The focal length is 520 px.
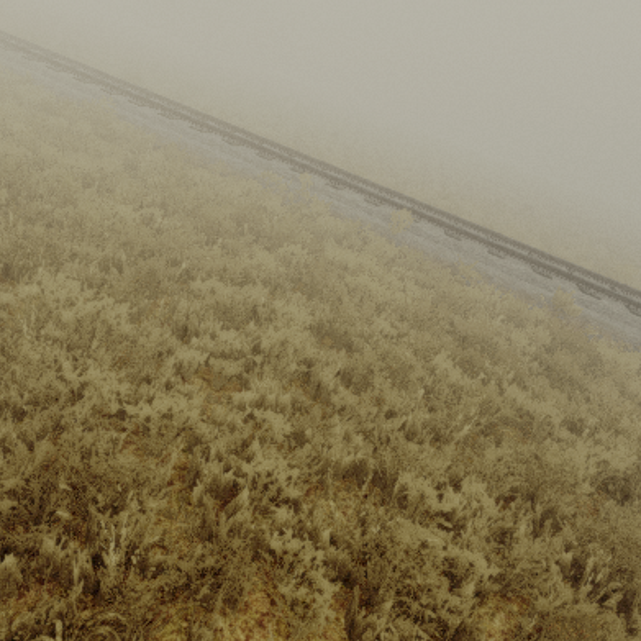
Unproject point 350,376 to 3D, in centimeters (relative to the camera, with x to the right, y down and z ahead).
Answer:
(32, 62, 651)

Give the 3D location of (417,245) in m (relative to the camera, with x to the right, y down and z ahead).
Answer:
(2.13, -1.78, 12.02)

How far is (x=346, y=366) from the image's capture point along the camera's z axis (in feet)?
20.9

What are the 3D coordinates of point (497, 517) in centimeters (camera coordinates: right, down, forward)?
(155, 171, 520)

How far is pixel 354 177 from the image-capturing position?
15.2 m

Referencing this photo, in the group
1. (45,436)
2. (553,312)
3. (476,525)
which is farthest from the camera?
(553,312)

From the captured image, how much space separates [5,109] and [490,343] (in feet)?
35.1

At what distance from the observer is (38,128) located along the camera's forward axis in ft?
31.5

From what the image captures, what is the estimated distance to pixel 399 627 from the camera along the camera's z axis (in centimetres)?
375

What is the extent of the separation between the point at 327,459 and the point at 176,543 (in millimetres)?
1544

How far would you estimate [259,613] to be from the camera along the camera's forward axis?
3.71 meters

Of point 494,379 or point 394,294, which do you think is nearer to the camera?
point 494,379

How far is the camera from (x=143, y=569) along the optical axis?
3.53 metres

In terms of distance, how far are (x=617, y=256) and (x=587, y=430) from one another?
18569 millimetres

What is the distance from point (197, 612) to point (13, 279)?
4.22 meters

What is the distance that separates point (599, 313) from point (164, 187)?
9.56 m

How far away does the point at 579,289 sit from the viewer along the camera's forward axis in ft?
42.2

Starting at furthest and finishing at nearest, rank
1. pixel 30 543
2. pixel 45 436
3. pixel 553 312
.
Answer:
1. pixel 553 312
2. pixel 45 436
3. pixel 30 543

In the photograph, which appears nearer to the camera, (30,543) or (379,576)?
(30,543)

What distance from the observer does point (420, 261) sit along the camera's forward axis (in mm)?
11085

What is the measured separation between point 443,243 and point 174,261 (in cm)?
739

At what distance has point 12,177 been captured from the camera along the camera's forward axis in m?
7.50

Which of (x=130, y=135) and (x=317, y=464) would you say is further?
(x=130, y=135)
